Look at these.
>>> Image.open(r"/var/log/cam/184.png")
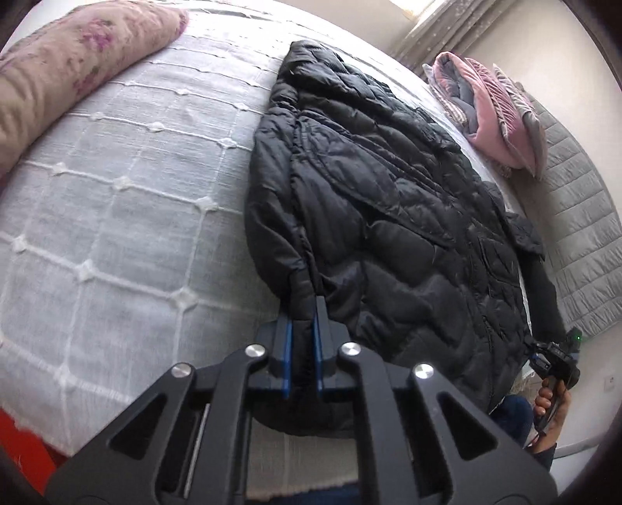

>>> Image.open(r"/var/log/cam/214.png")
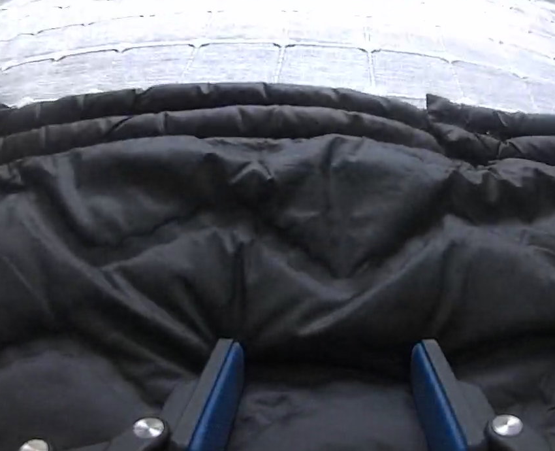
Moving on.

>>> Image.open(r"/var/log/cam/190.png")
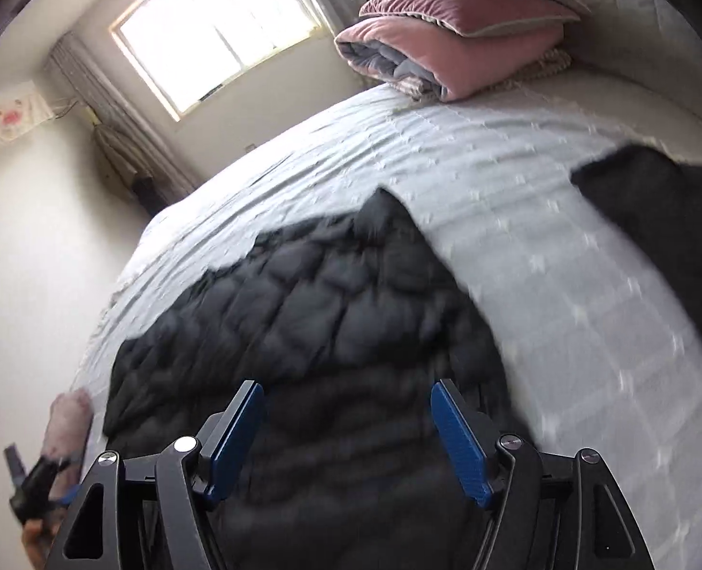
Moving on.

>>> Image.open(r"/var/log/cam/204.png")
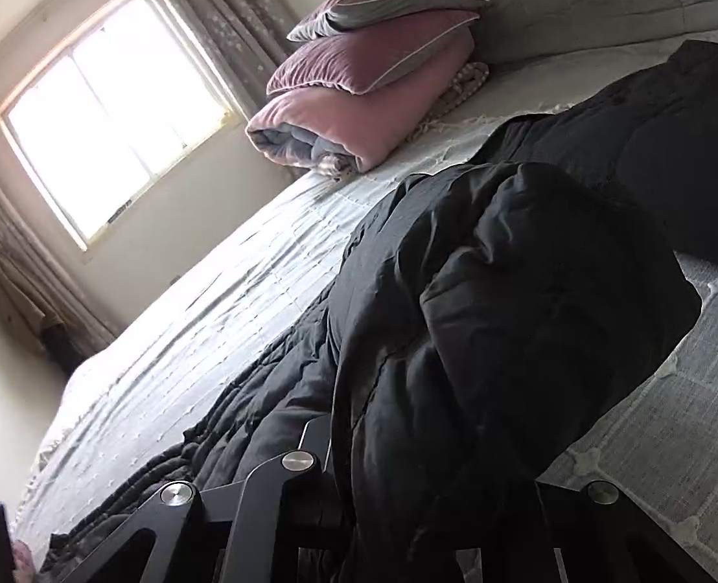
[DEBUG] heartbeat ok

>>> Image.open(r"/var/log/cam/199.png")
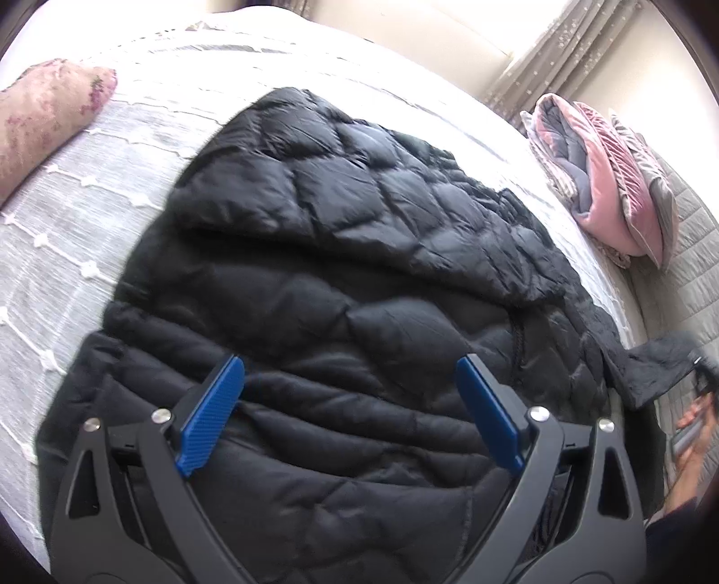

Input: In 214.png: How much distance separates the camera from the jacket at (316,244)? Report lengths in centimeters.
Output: Somewhere near 13.4cm.
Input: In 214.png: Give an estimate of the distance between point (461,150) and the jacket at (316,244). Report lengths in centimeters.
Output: Best guess: 9.4cm.
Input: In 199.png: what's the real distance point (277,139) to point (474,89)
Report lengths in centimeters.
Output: Close to 239.3cm.
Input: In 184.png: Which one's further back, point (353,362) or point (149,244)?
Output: It's point (149,244).
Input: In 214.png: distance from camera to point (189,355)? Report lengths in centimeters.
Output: It's roughly 11.7cm from the lens.
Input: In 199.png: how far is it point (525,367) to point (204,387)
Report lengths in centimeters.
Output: The distance is about 23.4cm.
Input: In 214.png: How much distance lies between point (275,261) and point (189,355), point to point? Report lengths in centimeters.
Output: It's about 4.0cm.
